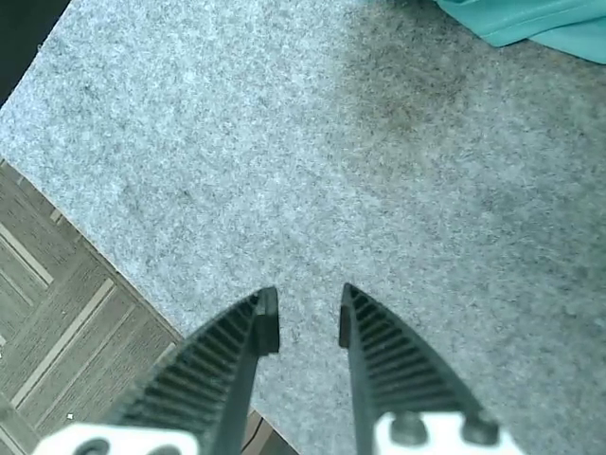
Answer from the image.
Prompt: From where this photo was taken, how far away is the mat at (379, 161)? Reply in plain English.
Response: The z-distance from the camera to the mat at (379, 161) is 26.7 cm.

Prompt: What distance separates pixel (557, 372) from the camera? Reply in plain English.
Response: The z-distance from the camera to pixel (557, 372) is 24.8 cm.

Prompt: From the viewpoint of this shot, is pixel (398, 158) under 10 cm away?
Response: No

Prompt: Which is nearer in depth, pixel (208, 386) or pixel (373, 83)? Reply in plain English.
Response: For pixel (208, 386) versus pixel (373, 83), closer to the camera is pixel (208, 386).

Prompt: i need the depth for pixel (217, 180)
Reply in plain English.
Response: The depth at pixel (217, 180) is 29.1 cm.

Prompt: Is pixel (550, 273) in excess of 50 cm from the lens?
Response: No

Prompt: Depth of pixel (208, 371) from the viewer? Reply in plain English.
Response: Along the camera's viewing axis, pixel (208, 371) is 9.6 cm out.

